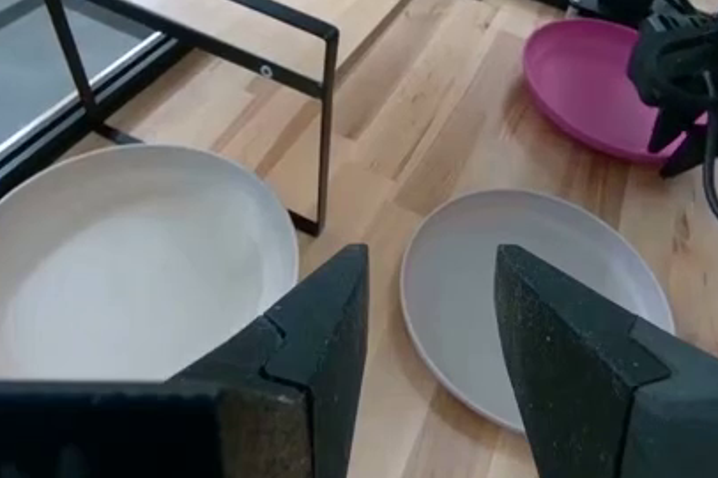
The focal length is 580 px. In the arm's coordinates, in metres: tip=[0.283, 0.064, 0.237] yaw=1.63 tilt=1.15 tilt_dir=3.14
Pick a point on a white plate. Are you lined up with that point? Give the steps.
White plate: pixel (126, 261)
Where the gripper would land if it went straight down: below the image
Offset right in the image ≈ -0.155 m
Offset up in the image ≈ 0.165 m
Image right, in the arm's axes = (cos(yaw), sin(yaw)) = (cos(1.63), sin(1.63)) = (-0.059, 0.998)
Image up, in the arm's axes = (-sin(yaw), cos(yaw)) = (-0.998, -0.059)
Move = offset right * image right + offset up * image up = -0.155 * (-0.059, 0.998) + 0.165 * (-0.998, -0.059) = (-0.156, -0.164) m
Goal = tip + move = (0.283, 0.064) + (-0.156, -0.164) = (0.127, -0.100) m
Length of the move = sqrt((-0.156)^2 + (-0.164)^2) = 0.226 m
Lined up (within 0.02 m)? 0.226 >= 0.02, so no
